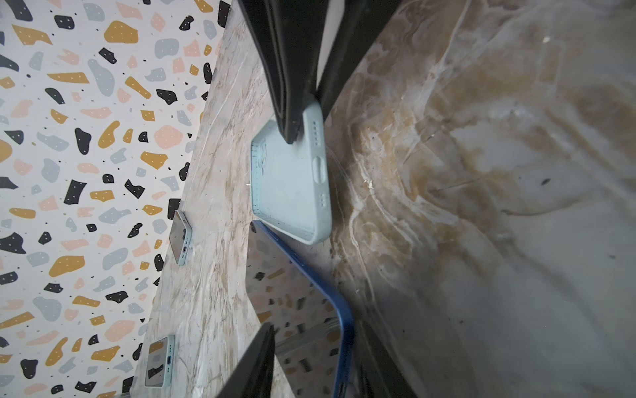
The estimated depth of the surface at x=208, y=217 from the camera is 38 centimetres.
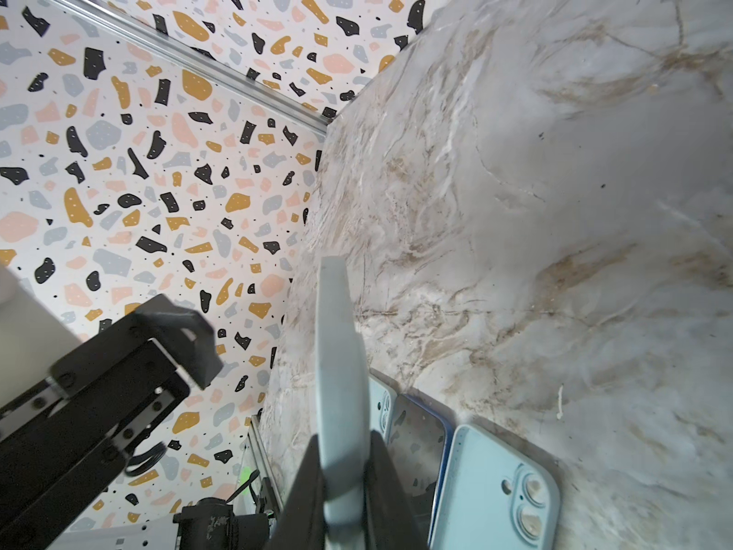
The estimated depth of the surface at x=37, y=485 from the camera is 15 centimetres.
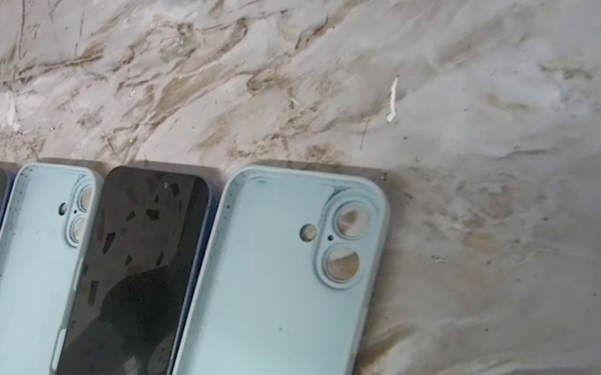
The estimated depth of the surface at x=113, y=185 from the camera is 27 centimetres.
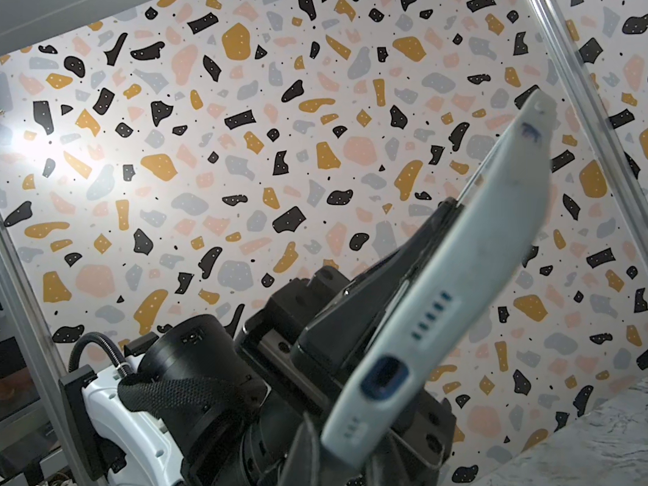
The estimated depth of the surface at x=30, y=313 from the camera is 68 centimetres.
